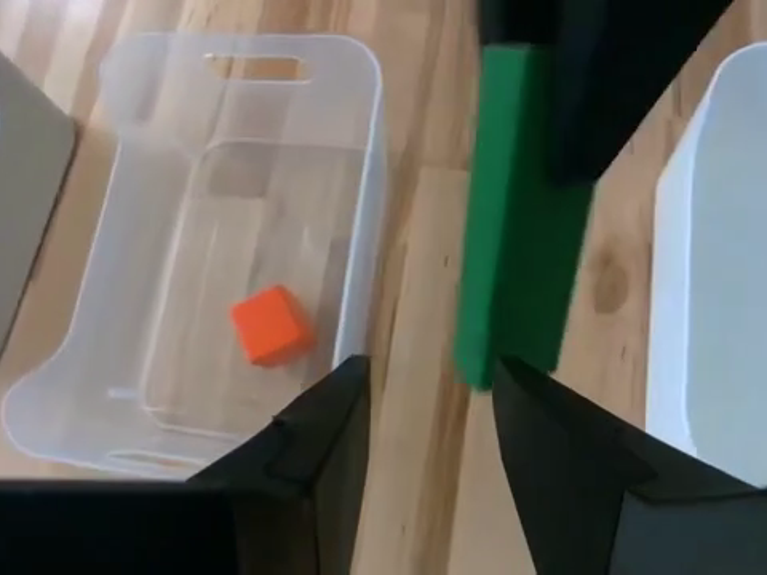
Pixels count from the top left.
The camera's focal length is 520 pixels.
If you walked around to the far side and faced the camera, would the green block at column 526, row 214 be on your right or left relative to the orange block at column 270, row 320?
left
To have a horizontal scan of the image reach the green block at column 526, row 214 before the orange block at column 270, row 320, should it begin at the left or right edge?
right
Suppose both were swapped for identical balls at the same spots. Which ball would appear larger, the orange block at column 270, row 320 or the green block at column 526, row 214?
the green block
